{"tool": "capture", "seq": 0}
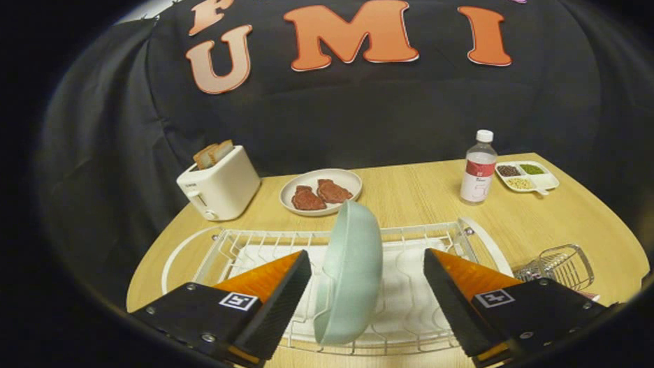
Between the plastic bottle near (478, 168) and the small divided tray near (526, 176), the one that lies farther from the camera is the small divided tray.
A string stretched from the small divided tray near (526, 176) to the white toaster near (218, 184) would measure 74 cm.
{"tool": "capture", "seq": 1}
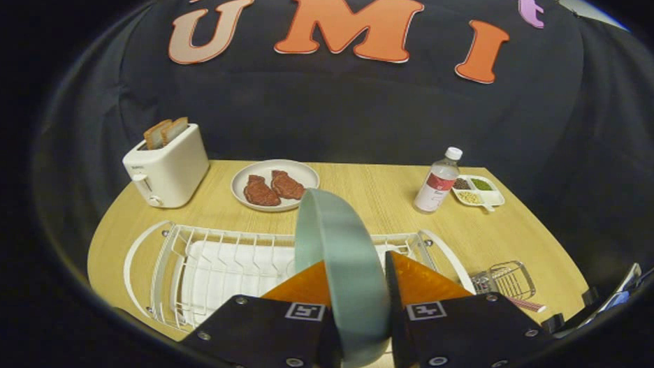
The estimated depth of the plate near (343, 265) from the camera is 10 cm.
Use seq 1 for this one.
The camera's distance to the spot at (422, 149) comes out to 63 cm.
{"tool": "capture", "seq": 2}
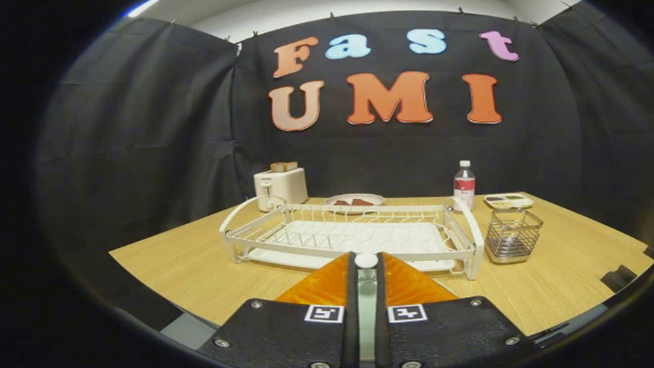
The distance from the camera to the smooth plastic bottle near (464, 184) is 54 cm.
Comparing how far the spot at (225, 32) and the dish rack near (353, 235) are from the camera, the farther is the spot at (225, 32).
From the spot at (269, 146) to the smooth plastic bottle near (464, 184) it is 83 cm.
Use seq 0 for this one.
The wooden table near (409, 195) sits 48 cm from the camera.
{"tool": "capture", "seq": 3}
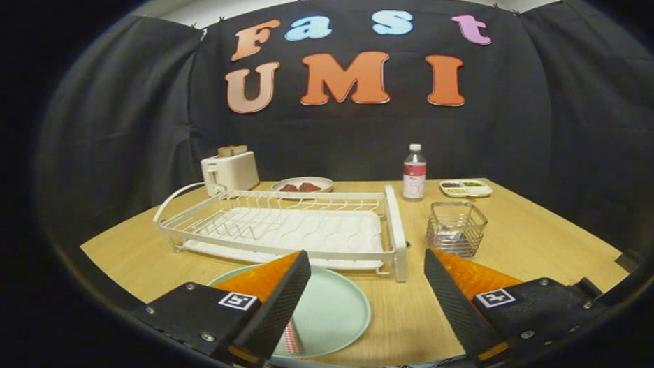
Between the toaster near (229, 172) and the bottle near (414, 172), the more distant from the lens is the toaster.
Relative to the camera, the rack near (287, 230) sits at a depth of 46 cm.
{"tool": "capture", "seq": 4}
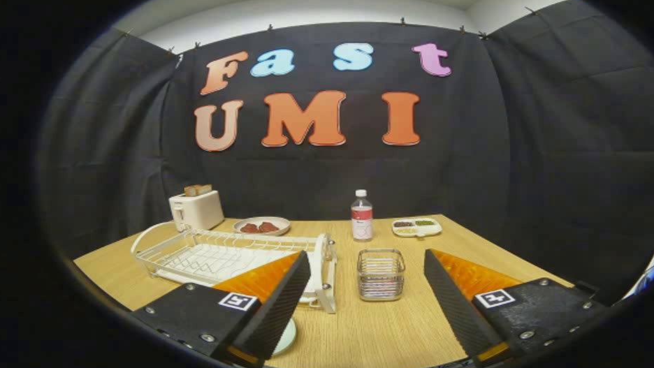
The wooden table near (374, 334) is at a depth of 26 cm.
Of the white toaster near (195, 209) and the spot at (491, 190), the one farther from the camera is the spot at (491, 190).
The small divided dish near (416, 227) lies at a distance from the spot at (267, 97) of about 81 cm.
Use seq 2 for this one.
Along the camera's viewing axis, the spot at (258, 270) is 36 cm out.
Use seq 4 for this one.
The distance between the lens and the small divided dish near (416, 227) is 70 cm.
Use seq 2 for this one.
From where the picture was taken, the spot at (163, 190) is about 78 cm away.
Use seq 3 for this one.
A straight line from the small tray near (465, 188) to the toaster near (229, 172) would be 73 cm long.
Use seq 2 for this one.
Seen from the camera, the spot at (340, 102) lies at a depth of 88 cm.
